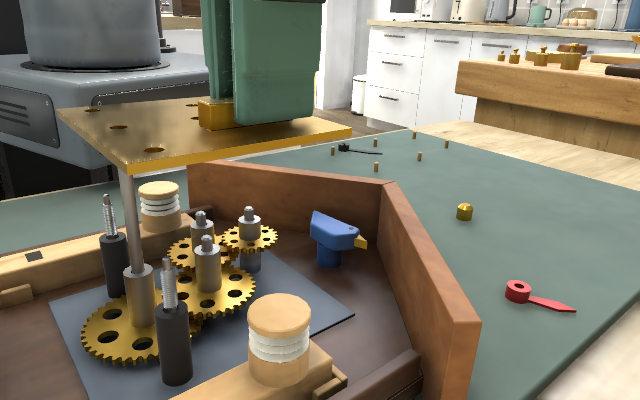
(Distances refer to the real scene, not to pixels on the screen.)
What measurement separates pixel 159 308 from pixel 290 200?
168 mm

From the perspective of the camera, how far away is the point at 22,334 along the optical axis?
236 millimetres

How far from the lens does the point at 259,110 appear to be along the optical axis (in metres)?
0.196

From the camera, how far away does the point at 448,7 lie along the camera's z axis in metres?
3.613

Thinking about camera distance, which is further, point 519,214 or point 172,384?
point 519,214

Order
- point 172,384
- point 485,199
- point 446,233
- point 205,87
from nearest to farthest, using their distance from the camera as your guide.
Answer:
point 172,384 < point 446,233 < point 485,199 < point 205,87

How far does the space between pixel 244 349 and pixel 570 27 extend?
3.077 meters

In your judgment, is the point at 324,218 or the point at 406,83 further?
the point at 406,83

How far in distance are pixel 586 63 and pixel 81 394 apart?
43.82 inches

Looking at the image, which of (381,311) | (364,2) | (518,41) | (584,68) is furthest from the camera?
(364,2)

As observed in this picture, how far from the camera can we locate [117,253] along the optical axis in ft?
0.834

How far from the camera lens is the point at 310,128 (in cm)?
21.0

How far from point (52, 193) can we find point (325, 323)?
13.21 inches

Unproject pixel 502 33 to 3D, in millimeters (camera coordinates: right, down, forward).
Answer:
(1192, -1088, 2963)

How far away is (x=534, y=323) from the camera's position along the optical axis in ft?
0.921

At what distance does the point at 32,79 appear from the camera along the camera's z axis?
42.9cm

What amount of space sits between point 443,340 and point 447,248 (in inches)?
7.21

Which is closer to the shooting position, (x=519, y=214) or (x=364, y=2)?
(x=519, y=214)

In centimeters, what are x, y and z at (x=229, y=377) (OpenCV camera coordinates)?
(-3.7, 7.3, 18.7)

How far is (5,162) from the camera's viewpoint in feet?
2.059

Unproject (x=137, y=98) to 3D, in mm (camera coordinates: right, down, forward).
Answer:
(-181, -101, 449)

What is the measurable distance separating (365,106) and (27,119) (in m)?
3.754

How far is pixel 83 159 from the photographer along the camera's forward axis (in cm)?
42.4
